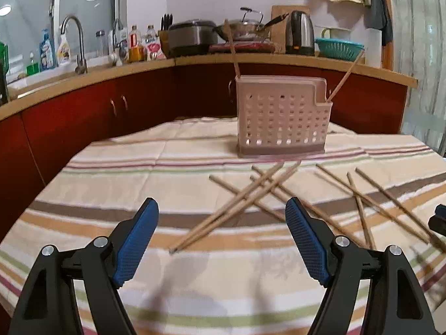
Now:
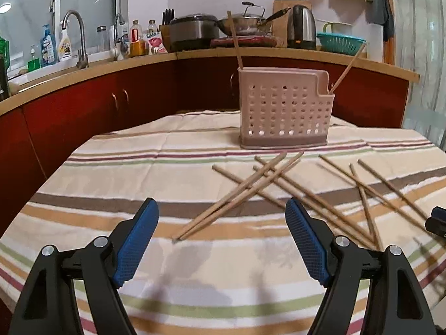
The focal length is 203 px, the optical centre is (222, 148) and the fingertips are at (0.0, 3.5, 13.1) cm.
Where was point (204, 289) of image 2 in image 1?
[202, 300]
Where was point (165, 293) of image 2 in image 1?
[163, 303]
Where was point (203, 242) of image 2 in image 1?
[200, 254]
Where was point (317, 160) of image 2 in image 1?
[314, 169]
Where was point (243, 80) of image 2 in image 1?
[241, 90]
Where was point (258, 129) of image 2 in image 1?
[256, 138]
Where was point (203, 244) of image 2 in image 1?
[200, 255]
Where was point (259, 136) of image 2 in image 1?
[256, 145]
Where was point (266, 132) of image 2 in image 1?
[263, 141]
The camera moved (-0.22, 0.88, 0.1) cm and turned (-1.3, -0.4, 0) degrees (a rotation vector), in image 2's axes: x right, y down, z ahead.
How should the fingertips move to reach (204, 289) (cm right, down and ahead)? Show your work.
Same point in image 1: (202, 300)
Lens distortion: too large to triangulate
Estimated depth ≈ 15.3 cm
Right of the camera ≈ -1.7 cm
Down from the camera ≈ 13.0 cm
From the fingertips = (right, down, depth) - fingertips = (-1.7, 13.0, 15.3) - (0.0, 3.5, 13.1) = (-1.7, 9.5, 2.2) cm
Between the fingers? no
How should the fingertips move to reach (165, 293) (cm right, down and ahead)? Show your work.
Same point in image 1: (163, 303)
Lens distortion: too large to triangulate
Estimated depth ≈ 14.7 cm
Right of the camera ≈ -5.3 cm
Down from the camera ≈ 13.4 cm
From the fingertips = (right, down, depth) - fingertips = (-5.3, 13.4, 14.7) - (0.0, 3.5, 13.1) = (-5.3, 9.9, 1.6) cm
Between the fingers? no
